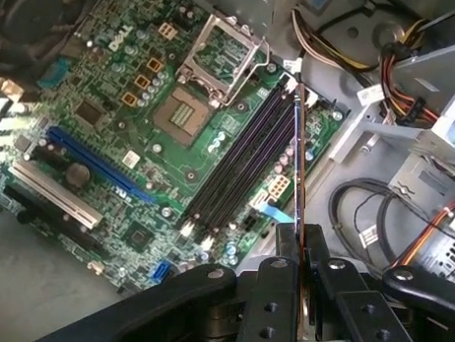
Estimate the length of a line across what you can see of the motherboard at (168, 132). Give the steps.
True size ≈ 24.9 cm
Edge pixels: (75, 257), (246, 30)
Apparent size = √((246 − 75)² + (257 − 30)²) = 284 px
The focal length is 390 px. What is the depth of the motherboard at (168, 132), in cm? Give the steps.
Depth = focal length × true size ÷ apparent size = 390 × 24.9 ÷ 284 = 34.2 cm
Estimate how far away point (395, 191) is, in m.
0.301
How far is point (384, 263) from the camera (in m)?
0.351
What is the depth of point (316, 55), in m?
0.346
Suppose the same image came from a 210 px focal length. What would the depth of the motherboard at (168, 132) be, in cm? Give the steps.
Depth = focal length × true size ÷ apparent size = 210 × 24.9 ÷ 284 = 18.4 cm
